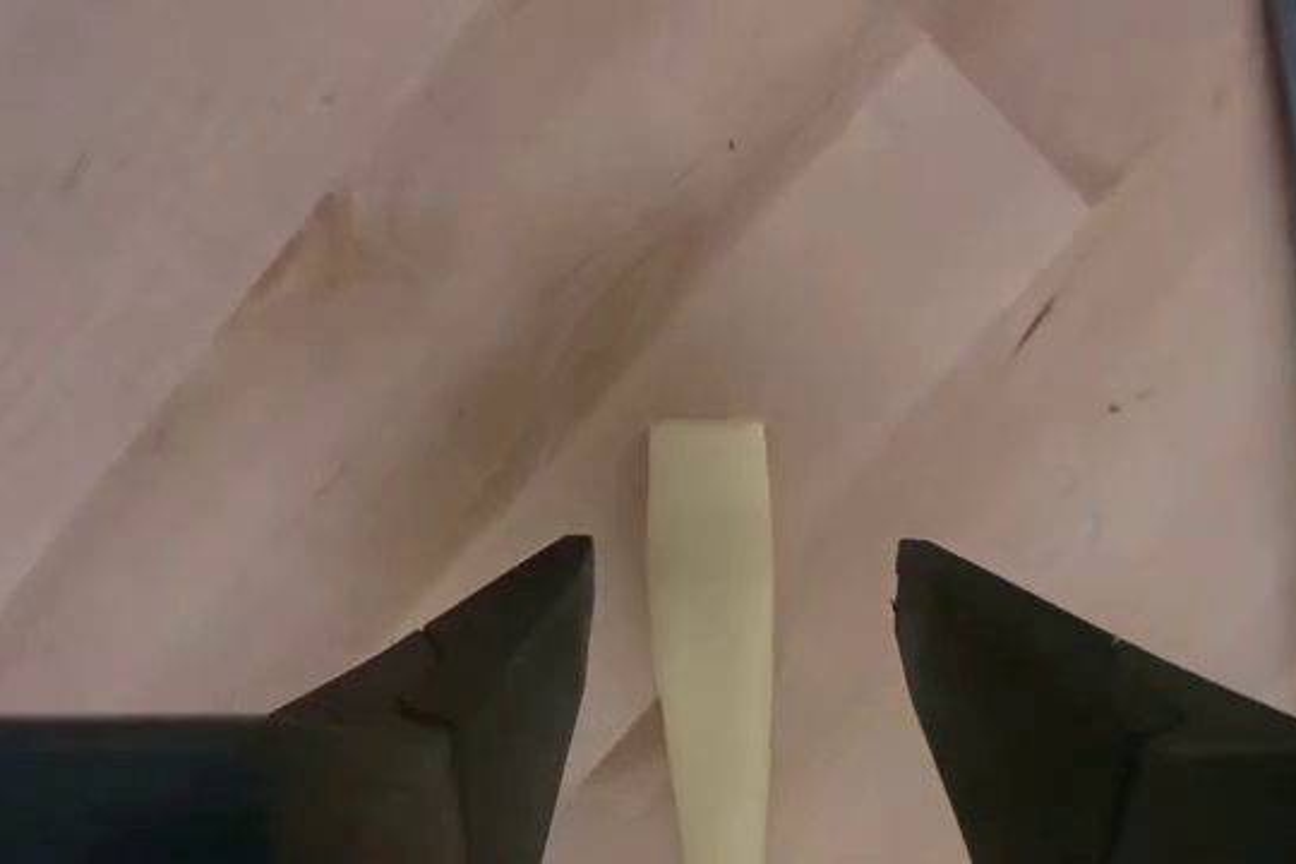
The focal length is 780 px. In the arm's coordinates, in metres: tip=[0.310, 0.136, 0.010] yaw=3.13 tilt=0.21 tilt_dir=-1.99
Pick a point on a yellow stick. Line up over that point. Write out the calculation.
Yellow stick: pixel (711, 603)
Spot straight below the gripper: (735, 531)
Gap right in the picture ≈ -0.004 m
Gap up in the picture ≈ -0.013 m
Picture right, in the arm's axes = (cos(yaw), sin(yaw)) = (cos(3.13), sin(3.13)) = (-1.000, 0.012)
Picture up, in the arm's axes = (-sin(yaw), cos(yaw)) = (-0.012, -1.000)
Move = gap right · picture right + gap up · picture up = -0.004 · (-1.000, 0.012) + (-0.013) · (-0.012, -1.000) = (0.004, 0.013) m
New position = tip + move = (0.310, 0.136) + (0.004, 0.013) = (0.314, 0.149) m
Length of the move = √(0.004² + 0.013²) = 0.014 m
Already lined up (within 0.02 m)? 0.014 < 0.02, so yes
